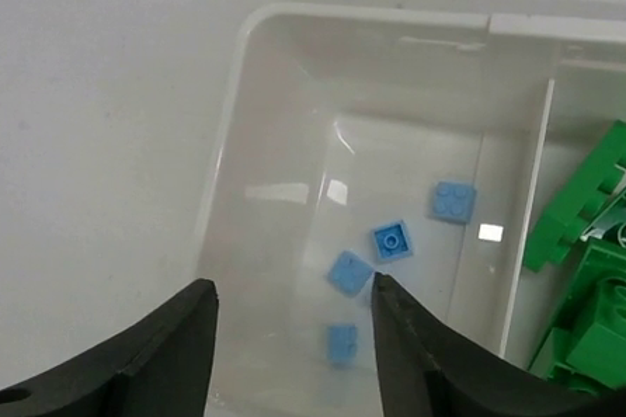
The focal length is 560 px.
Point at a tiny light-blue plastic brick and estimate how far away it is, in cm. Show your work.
Position in the image: (353, 270)
Edge pixels: (335, 262), (364, 284)
Apparent span = sqrt((364 - 335)^2 + (284 - 262)^2) = 36 px
Real span: about 1.7 cm
Depth = focal length * real span / apparent span = 560 * 1.7 / 36 = 26.4 cm
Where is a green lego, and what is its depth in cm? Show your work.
Position in the image: (577, 205)
Edge pixels: (565, 185), (600, 213)
Apparent span = sqrt((600 - 565)^2 + (213 - 185)^2) = 45 px
Real span: about 1.6 cm
Depth = focal length * real span / apparent span = 560 * 1.6 / 45 = 19.9 cm
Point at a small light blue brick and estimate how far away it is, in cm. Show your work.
Position in the image: (455, 198)
Edge pixels: (433, 199), (473, 205)
Apparent span = sqrt((473 - 433)^2 + (205 - 199)^2) = 40 px
Real span: about 1.8 cm
Depth = focal length * real span / apparent span = 560 * 1.8 / 40 = 25.2 cm
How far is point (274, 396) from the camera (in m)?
0.28
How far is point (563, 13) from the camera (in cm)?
26.0
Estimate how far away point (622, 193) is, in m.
0.21
